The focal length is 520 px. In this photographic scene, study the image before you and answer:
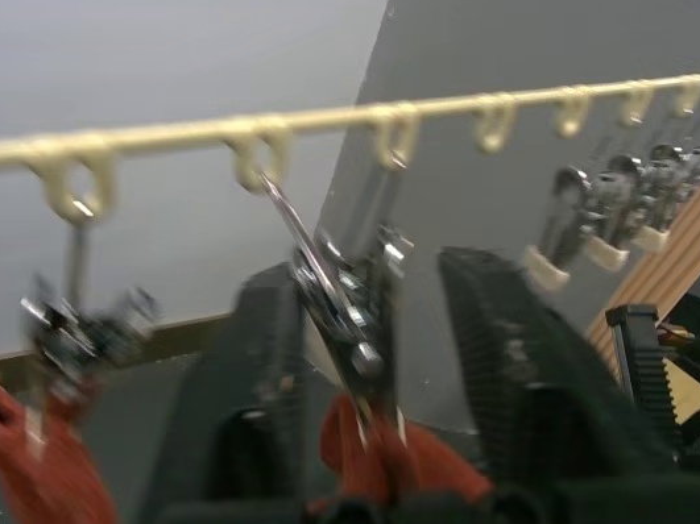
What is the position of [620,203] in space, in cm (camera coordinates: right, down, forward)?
(9.8, -2.1, 18.7)

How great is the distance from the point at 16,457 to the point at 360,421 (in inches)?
4.09

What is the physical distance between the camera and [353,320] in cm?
9.0

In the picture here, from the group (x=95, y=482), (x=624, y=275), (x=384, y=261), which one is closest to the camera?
(x=384, y=261)

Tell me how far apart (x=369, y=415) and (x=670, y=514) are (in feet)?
0.169

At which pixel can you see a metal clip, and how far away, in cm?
(342, 291), 9.6 cm

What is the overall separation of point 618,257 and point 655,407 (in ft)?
0.203

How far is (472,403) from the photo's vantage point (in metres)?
0.080

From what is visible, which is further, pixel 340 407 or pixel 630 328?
pixel 630 328

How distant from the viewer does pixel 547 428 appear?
0.068 meters

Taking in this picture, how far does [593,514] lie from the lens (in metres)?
0.049

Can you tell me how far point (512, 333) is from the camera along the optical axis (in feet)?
0.245

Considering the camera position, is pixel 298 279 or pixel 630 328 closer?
pixel 298 279

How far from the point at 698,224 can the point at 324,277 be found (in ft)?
1.435

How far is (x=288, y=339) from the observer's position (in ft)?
0.256

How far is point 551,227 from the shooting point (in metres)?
0.190

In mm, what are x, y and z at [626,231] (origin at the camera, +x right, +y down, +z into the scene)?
(104, -12, 195)

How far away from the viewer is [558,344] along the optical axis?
73 mm
